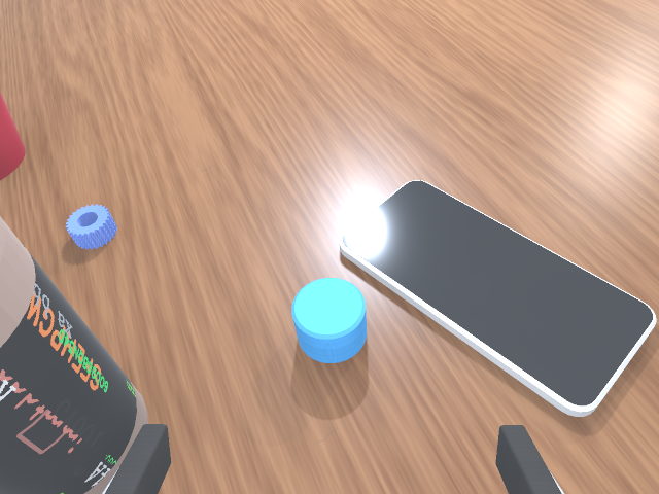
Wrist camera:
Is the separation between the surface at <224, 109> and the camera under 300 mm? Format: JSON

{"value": false}

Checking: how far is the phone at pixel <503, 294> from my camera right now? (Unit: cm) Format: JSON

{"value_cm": 26.3}

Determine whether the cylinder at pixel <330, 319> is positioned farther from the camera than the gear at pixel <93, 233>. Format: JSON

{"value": false}

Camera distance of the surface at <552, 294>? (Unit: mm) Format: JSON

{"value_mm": 261}

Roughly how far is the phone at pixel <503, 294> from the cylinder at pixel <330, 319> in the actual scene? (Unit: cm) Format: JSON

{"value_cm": 8.9}

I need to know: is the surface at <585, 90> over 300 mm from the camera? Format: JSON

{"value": true}

